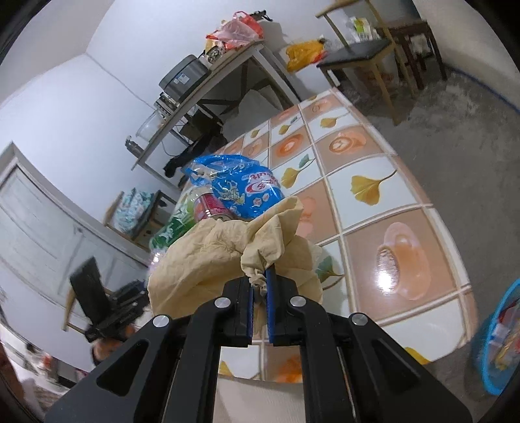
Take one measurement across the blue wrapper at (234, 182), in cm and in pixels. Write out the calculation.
Physical span ≈ 8.6 cm
Opposite edges: (221, 201), (252, 159)
Span in the image = √((252 - 221)² + (201 - 159)²) = 52 px
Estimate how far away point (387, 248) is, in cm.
14.9
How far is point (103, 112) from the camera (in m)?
1.536
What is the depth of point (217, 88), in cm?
163.3
